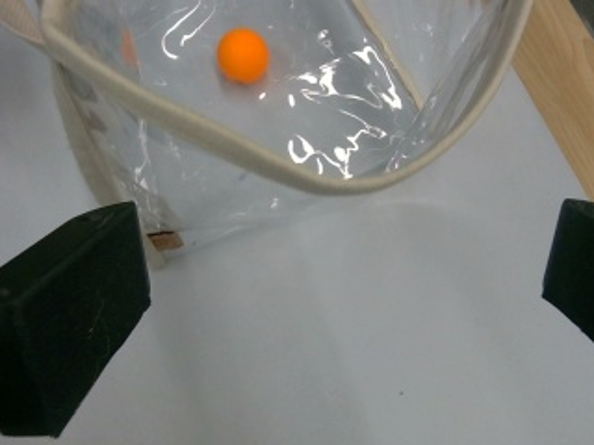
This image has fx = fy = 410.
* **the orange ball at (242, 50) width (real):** 3.9 centimetres
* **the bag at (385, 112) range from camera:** 32.9 centimetres
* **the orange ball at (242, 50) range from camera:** 30.6 centimetres
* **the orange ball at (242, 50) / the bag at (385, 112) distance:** 12.2 centimetres
